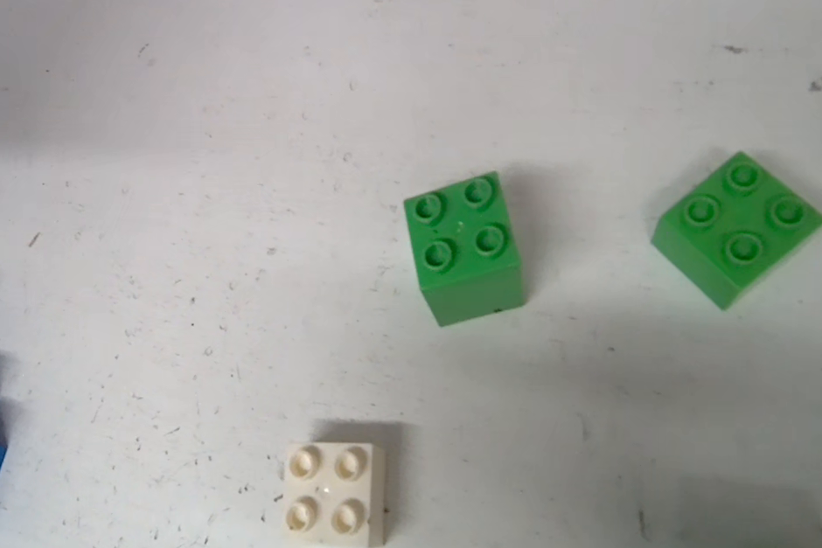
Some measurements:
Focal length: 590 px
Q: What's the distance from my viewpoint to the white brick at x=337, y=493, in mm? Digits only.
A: 197
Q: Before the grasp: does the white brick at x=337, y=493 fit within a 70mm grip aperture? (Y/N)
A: Y
